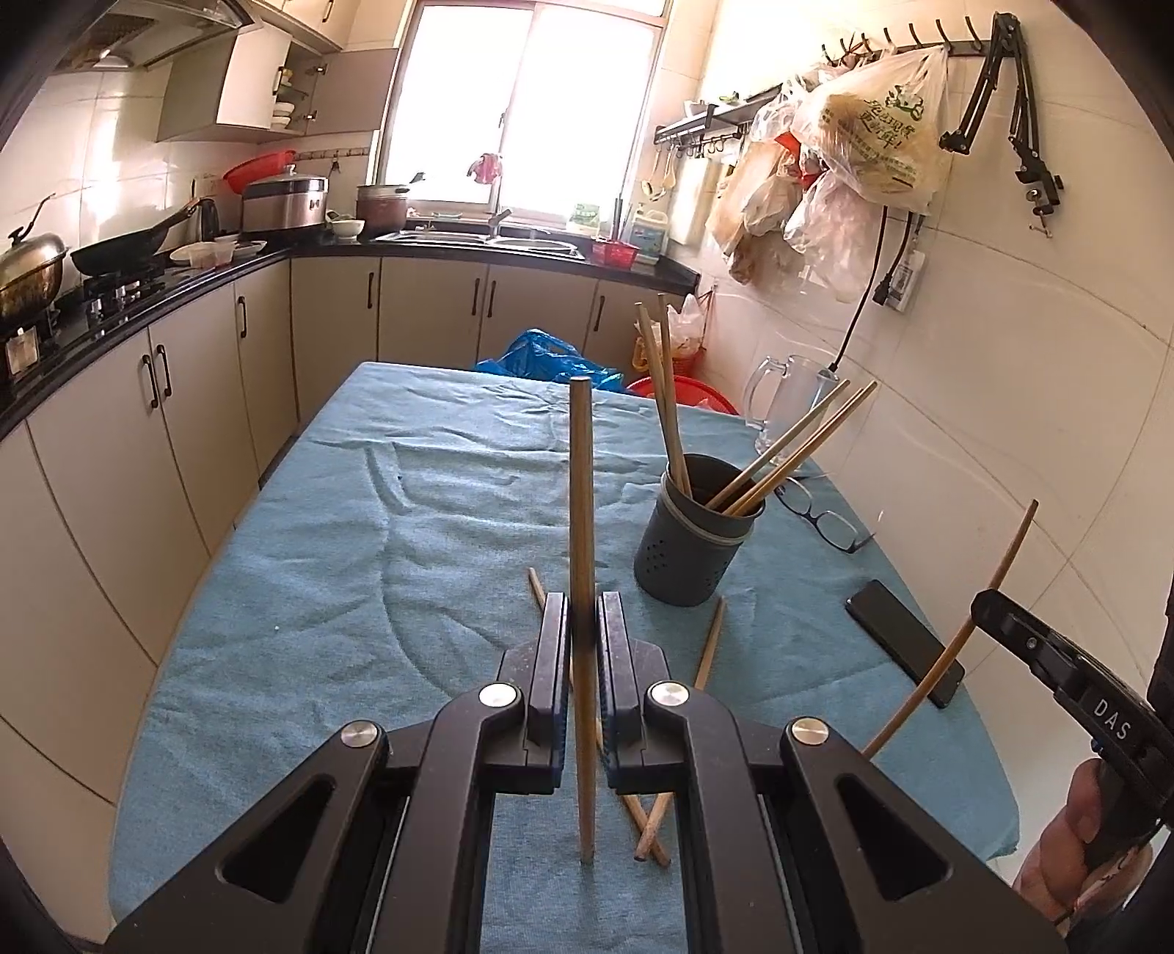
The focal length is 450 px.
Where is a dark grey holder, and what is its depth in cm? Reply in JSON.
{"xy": [687, 551], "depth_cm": 32.3}
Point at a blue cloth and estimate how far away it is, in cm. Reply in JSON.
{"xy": [368, 588], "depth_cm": 29.8}
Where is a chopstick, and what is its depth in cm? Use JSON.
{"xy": [813, 415], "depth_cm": 31.9}
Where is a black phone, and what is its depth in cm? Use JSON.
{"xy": [874, 607], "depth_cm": 38.7}
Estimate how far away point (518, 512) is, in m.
0.406
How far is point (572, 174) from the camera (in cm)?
165.8
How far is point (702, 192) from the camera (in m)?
1.313
